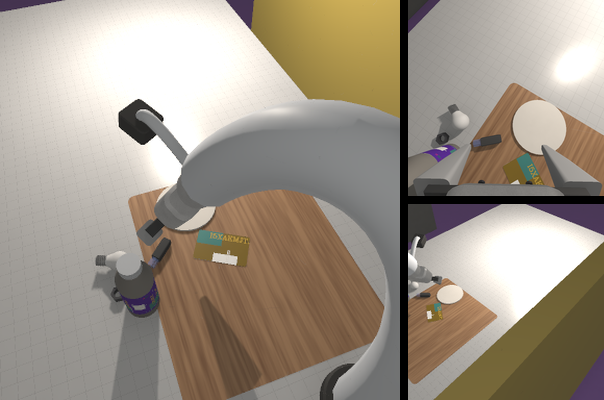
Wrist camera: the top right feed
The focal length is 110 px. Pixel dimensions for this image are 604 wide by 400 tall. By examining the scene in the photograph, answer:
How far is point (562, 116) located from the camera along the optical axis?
22.2cm

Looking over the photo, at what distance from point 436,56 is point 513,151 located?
276 millimetres

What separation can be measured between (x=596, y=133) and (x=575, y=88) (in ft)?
0.31

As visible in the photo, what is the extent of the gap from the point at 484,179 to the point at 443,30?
0.35 metres

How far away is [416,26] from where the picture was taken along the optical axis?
0.28 meters

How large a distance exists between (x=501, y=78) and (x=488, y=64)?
1.85 inches

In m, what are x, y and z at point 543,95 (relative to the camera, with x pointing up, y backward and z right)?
(0.005, -0.237, 0.081)

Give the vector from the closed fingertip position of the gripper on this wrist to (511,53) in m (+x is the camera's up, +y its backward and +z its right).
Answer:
(0.166, -0.123, 0.012)

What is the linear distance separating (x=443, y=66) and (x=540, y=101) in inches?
9.16

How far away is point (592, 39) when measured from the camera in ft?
0.88

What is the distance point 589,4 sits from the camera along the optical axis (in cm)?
29.4

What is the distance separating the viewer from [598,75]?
0.813 ft

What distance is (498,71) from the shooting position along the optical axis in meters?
0.25

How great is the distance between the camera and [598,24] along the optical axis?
11.00 inches

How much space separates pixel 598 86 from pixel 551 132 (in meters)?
0.14

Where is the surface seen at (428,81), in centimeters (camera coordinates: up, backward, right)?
(3.9, -24.6, -17.4)

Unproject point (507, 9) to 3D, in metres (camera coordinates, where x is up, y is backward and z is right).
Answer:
(0.235, -0.292, 0.003)

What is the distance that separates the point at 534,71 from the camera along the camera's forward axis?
250 mm

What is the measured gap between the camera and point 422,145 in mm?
214
